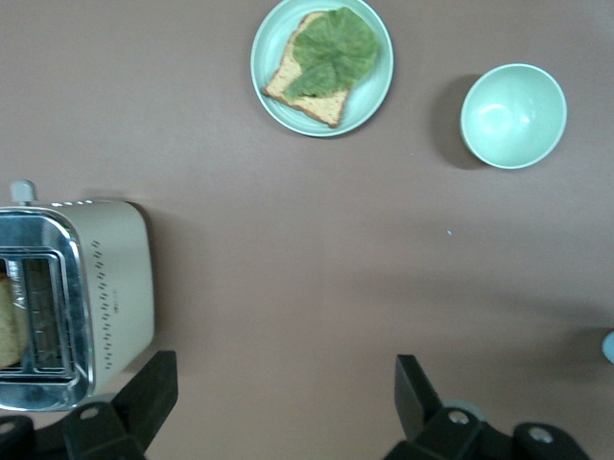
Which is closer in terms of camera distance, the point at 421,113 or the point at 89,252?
the point at 89,252

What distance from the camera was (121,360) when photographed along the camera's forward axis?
0.508 metres

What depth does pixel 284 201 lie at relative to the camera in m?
0.575

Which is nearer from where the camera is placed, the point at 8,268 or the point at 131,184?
the point at 8,268

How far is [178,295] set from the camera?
60.7cm

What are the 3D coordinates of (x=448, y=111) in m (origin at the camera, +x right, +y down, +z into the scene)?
(0.203, -0.180, 0.543)

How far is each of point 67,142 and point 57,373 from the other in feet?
1.139

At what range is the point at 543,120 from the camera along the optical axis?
508mm

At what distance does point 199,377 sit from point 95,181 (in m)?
0.362

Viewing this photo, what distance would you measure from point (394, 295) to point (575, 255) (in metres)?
0.280

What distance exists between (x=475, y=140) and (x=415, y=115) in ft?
0.301

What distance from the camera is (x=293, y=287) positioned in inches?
23.42

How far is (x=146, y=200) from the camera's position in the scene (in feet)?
1.923

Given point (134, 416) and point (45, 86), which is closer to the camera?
point (134, 416)

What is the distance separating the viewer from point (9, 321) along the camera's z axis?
0.438 metres

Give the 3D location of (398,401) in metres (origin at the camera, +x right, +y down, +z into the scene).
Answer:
(0.035, 0.066, 0.146)

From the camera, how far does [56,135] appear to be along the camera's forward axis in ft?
1.897

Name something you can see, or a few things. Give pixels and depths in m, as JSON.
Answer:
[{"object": "toaster", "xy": [77, 298], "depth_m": 0.431}]
